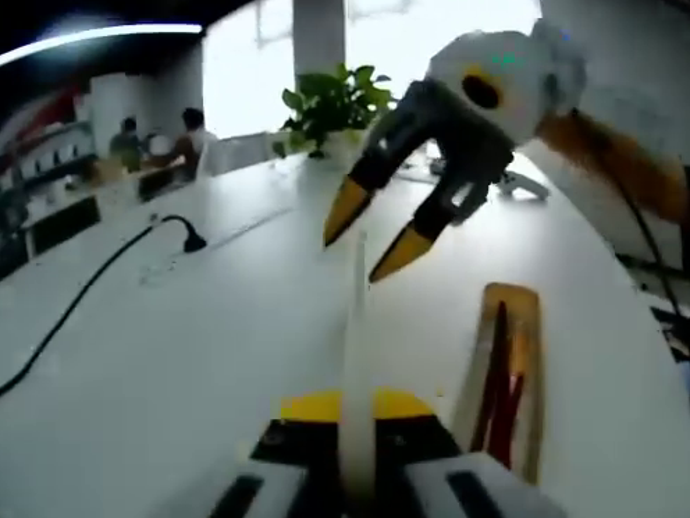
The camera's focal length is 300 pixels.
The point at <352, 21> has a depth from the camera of 2053 mm.
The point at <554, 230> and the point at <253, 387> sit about 475 mm from each other.
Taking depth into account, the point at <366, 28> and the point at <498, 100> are 2785 mm apart.
